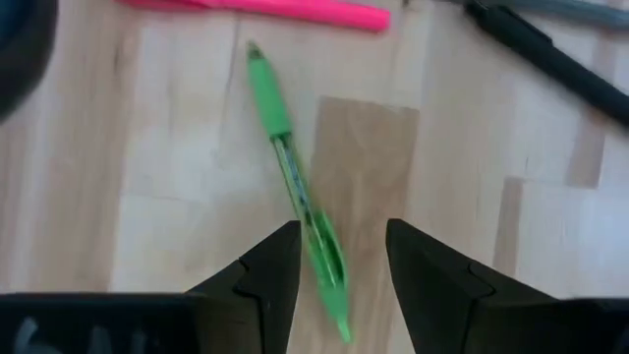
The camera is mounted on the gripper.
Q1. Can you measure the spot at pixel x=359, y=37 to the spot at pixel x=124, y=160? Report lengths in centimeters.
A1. Approx. 12.5 cm.

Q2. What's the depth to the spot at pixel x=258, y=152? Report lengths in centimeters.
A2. Approx. 14.9 cm.

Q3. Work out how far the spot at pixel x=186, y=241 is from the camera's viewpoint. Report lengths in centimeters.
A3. Approx. 15.0 cm.

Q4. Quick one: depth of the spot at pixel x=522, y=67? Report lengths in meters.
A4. Approx. 0.148 m.

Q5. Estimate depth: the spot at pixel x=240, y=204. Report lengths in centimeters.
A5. Approx. 15.0 cm.

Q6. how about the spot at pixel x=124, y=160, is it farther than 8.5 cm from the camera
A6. Yes.

